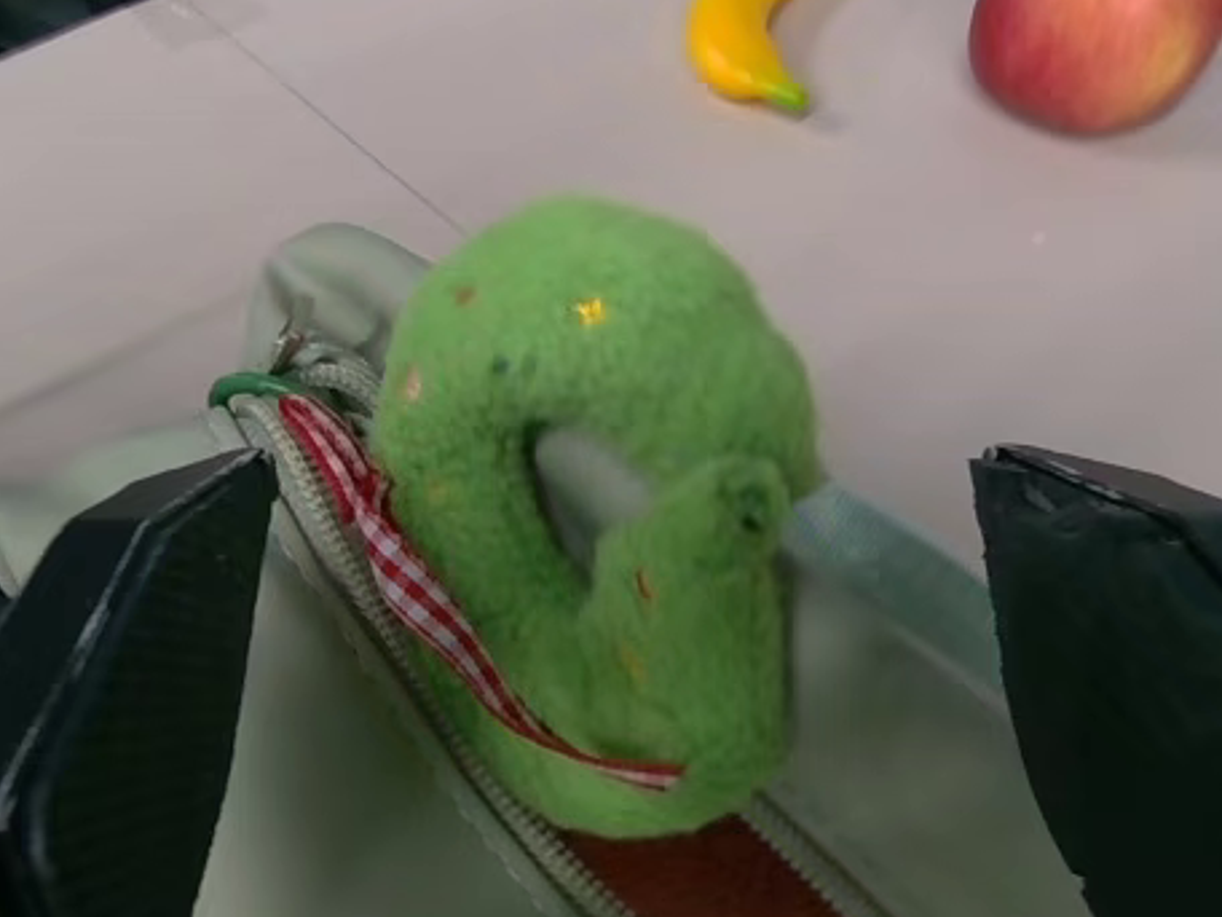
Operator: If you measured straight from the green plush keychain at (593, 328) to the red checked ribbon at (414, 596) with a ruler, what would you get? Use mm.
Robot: About 40 mm.
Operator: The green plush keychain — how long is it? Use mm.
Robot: About 73 mm.
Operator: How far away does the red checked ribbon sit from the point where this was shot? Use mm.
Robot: About 129 mm.
